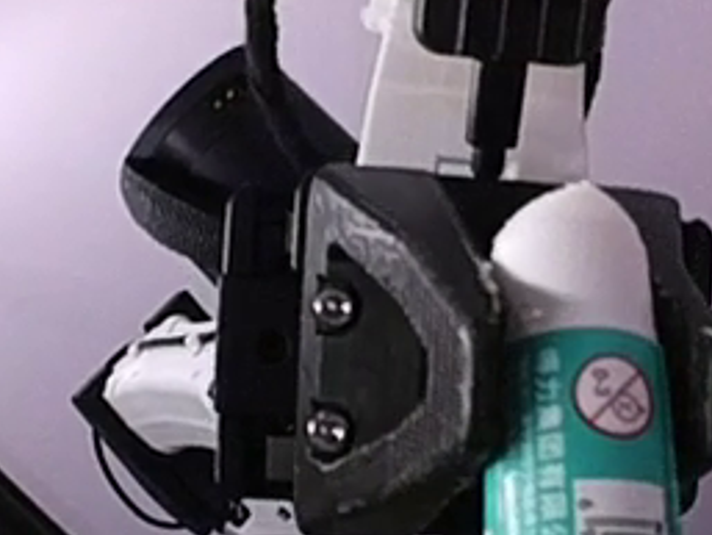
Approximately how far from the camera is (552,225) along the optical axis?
116 millimetres

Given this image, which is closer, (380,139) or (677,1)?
(380,139)

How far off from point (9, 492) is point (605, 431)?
0.735 m

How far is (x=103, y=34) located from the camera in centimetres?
70.2

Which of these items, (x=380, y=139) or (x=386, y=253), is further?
(x=380, y=139)

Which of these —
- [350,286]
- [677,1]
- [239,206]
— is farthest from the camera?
[677,1]

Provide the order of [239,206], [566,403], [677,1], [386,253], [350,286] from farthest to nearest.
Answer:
[677,1] → [239,206] → [350,286] → [386,253] → [566,403]

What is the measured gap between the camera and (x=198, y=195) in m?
0.260

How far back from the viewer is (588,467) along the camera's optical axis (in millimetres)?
98

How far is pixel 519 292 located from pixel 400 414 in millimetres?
52

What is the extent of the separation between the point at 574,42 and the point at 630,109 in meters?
0.560

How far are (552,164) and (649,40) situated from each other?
554mm

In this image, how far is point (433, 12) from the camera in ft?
0.582

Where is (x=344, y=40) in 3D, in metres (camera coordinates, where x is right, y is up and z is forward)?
(-0.010, 0.169, 0.696)

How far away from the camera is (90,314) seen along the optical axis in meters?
0.731

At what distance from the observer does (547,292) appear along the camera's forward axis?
11.0cm

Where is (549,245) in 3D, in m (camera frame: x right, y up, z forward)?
(0.024, 0.003, 0.114)

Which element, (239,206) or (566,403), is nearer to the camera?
(566,403)

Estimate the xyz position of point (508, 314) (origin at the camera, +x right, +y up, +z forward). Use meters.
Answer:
(0.018, -0.006, 0.113)

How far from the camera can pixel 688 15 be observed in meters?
0.695

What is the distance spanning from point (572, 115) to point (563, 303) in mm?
98

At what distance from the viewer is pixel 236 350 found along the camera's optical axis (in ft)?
0.600

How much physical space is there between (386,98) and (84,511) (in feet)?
2.121
